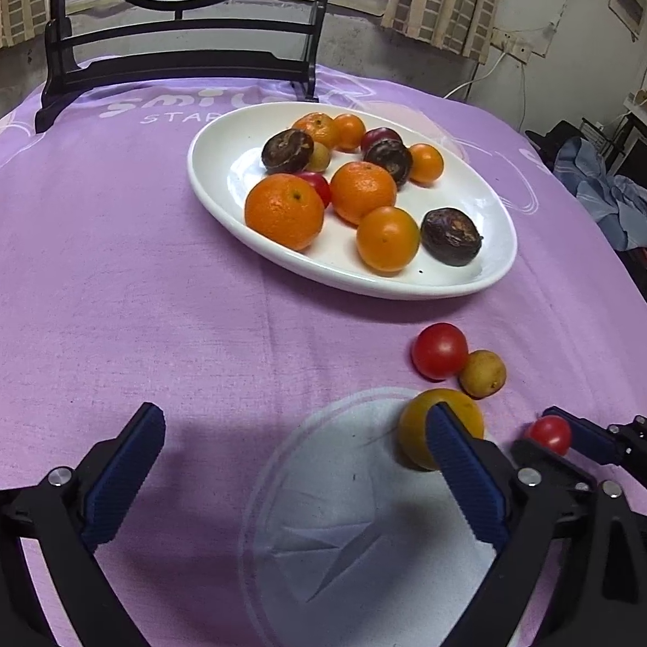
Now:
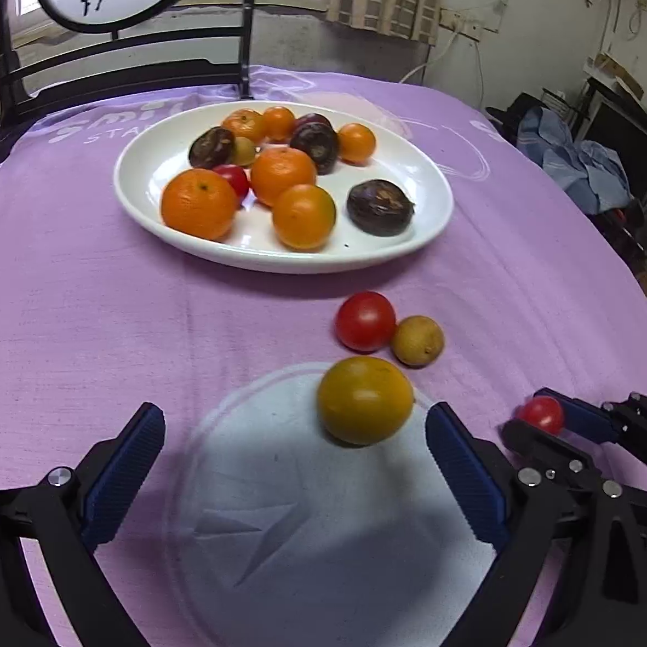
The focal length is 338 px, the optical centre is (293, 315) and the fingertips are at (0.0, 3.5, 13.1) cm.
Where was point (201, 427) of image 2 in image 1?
[283, 445]
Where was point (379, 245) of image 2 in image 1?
[453, 276]
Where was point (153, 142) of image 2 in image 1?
[223, 134]
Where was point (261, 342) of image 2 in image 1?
[343, 363]
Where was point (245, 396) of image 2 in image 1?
[327, 417]
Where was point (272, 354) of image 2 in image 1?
[354, 375]
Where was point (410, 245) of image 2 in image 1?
[484, 283]
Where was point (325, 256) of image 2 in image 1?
[406, 283]
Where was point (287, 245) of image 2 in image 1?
[369, 266]
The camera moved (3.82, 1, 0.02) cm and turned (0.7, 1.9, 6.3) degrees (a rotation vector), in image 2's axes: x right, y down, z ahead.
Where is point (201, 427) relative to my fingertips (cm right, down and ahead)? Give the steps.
In image 1: (283, 445)
Lens distortion: too large to triangulate
Depth ~ 13.9 cm
Right of the camera ~ -4.1 cm
Down from the camera ~ 4.9 cm
Offset = (right, down, depth) - fingertips = (-4.1, 4.9, 13.9) - (0.0, 3.5, 13.1) = (-4.1, 1.4, 0.8) cm
Between the fingers? maybe
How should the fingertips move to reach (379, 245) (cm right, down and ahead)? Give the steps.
In image 1: (453, 276)
Lens distortion: too large to triangulate
Depth ~ 21.0 cm
Right of the camera ~ 5.5 cm
Down from the camera ~ -4.5 cm
Offset = (right, down, depth) - fingertips = (5.5, -4.5, 21.0) - (0.0, 3.5, 13.1) = (5.5, -8.0, 7.9) cm
Between the fingers? no
